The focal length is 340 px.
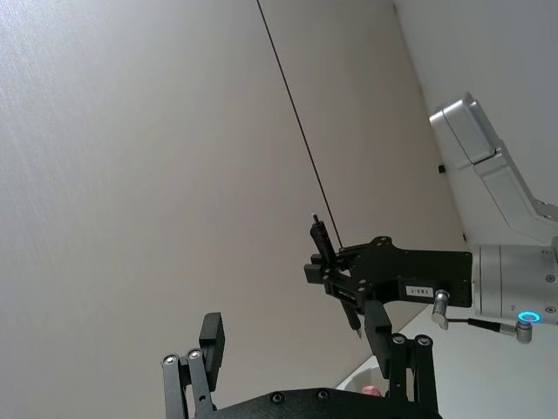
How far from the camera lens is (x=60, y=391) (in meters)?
0.34

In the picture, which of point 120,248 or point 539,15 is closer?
point 120,248

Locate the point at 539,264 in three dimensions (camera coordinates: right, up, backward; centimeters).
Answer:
(18.2, -4.2, -23.9)

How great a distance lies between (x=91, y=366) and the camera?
355mm

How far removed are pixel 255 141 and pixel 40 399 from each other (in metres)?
0.40

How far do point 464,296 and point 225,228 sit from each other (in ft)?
1.01

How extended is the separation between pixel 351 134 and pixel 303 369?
0.42 m

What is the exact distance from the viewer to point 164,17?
1.611 ft

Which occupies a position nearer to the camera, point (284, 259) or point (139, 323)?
point (139, 323)

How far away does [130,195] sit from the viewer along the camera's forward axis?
0.41 metres

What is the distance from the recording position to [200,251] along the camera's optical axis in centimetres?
45.0

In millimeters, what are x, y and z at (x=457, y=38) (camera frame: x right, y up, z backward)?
(377, 353, -725)

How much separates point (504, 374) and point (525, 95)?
0.51 meters

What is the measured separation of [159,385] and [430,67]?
2.675ft

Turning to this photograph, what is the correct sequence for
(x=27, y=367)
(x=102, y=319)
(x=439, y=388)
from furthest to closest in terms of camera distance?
(x=439, y=388) > (x=102, y=319) > (x=27, y=367)

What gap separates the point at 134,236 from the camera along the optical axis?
0.41 metres

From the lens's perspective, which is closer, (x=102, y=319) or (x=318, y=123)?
(x=102, y=319)

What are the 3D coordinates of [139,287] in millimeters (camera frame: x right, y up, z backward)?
(-164, -97, -399)

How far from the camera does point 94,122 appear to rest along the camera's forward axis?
1.344ft

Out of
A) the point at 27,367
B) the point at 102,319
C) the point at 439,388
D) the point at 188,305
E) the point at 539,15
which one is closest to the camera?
the point at 27,367

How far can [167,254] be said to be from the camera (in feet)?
1.40

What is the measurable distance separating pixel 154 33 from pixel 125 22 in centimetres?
3.8

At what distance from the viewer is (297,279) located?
53.0 centimetres
